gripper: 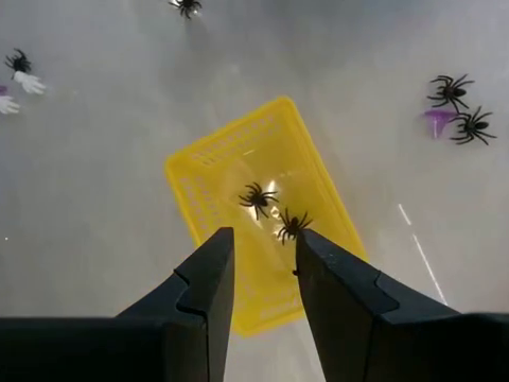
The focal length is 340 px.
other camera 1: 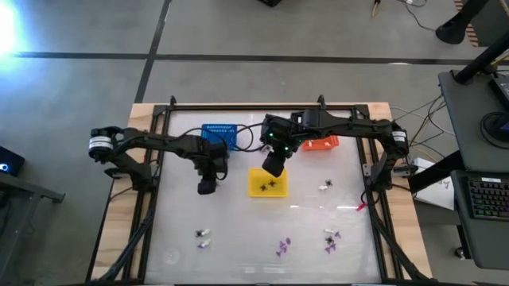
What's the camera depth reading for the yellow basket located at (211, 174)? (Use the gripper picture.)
314 mm
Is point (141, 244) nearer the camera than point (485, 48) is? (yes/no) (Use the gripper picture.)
No
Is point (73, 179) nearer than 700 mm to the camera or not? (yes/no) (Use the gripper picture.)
Yes
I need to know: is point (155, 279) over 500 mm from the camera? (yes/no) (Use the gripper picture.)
No
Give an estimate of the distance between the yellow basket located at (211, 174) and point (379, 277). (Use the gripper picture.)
250 mm
